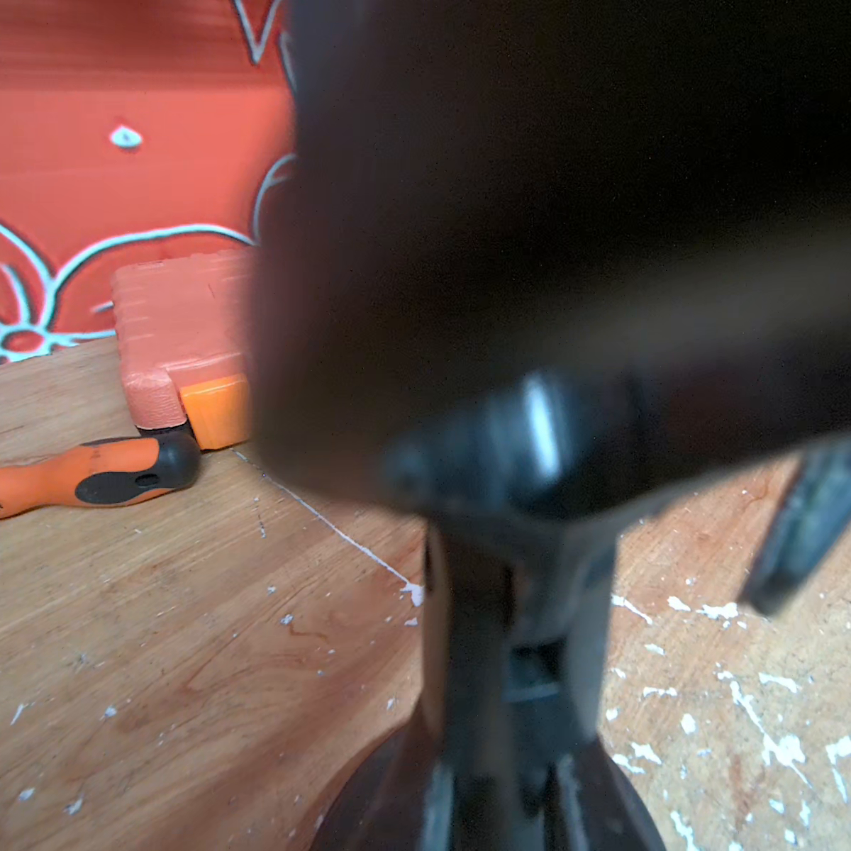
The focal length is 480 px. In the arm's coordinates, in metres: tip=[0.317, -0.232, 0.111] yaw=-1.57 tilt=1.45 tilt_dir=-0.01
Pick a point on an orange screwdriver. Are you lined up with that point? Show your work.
Orange screwdriver: pixel (118, 471)
Going straight down, the gripper lands: below the image
Error right in the image ≈ -0.190 m
Error up in the image ≈ 0.136 m
Image right, in the arm's axes = (cos(yaw), sin(yaw)) = (cos(-1.57), sin(-1.57)) = (0.001, -1.000)
Image up, in the arm's axes = (-sin(yaw), cos(yaw)) = (1.000, 0.001)
Move = error right × image right + error up × image up = -0.190 × (0.001, -1.000) + 0.136 × (1.000, 0.001) = (0.136, 0.190) m
New position = tip + move = (0.317, -0.232) + (0.136, 0.190) = (0.453, -0.042) m
Length of the move = √(0.136² + 0.190²) = 0.234 m
Lined up (within 0.02 m)? 0.234 ≥ 0.02, so no
